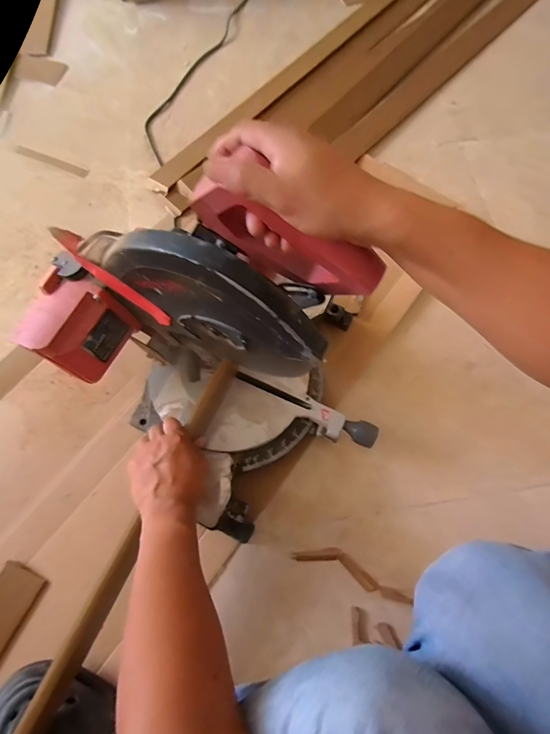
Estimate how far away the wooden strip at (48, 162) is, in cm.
84.4
